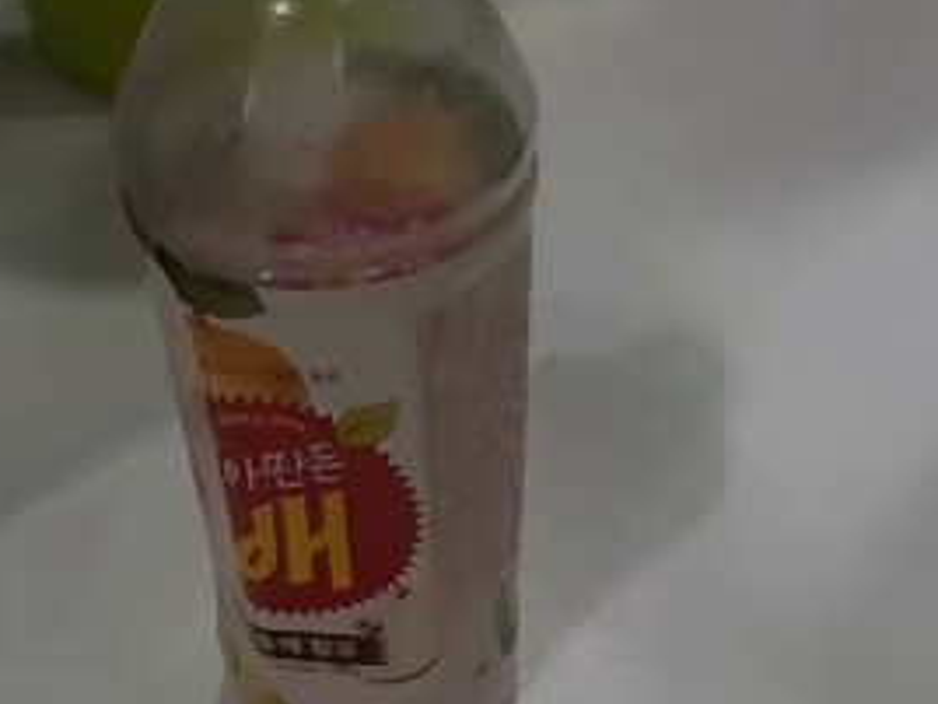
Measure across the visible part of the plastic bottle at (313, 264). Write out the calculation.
Physical size ≈ 6.1 cm
Edge pixels: (148, 264), (530, 264)
Size in the image = 530 - 148 = 382 px
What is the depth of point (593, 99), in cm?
48.3
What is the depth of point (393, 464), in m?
0.234
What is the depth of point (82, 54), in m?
0.481
